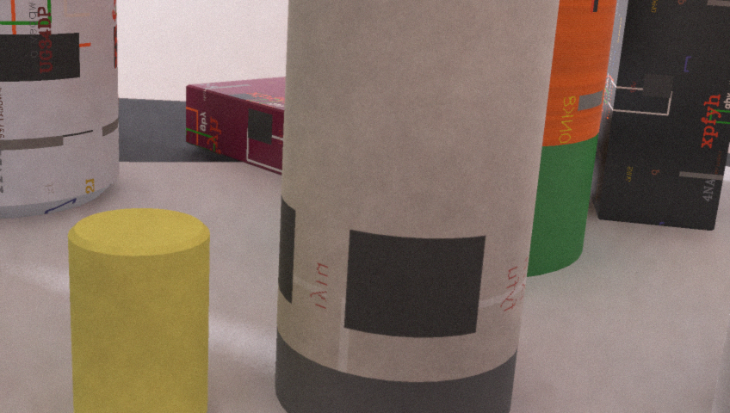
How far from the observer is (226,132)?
1.277 feet

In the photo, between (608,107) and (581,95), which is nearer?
(581,95)

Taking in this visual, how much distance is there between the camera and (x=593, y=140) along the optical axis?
281mm

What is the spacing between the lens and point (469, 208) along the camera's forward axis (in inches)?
6.50

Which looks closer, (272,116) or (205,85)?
(272,116)

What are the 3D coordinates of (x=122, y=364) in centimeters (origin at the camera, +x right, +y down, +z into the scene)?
(-4.4, 2.9, 16.7)

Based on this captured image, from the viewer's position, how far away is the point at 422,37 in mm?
154

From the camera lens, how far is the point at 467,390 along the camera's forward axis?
0.18 m

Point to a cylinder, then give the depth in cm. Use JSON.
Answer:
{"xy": [139, 311], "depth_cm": 16.4}

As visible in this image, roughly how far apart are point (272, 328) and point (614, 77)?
17.0 cm

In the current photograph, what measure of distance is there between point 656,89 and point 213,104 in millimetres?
182

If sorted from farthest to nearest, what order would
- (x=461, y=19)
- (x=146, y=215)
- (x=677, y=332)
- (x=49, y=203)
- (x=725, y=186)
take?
(x=725, y=186)
(x=49, y=203)
(x=677, y=332)
(x=146, y=215)
(x=461, y=19)

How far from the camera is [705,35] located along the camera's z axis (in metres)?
0.31

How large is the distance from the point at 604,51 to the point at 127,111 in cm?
28.5

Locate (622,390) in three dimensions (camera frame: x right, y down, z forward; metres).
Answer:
(0.058, 0.042, 0.208)

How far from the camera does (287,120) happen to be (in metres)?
0.18

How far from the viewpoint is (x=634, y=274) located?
282mm

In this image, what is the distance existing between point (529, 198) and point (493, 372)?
0.115ft
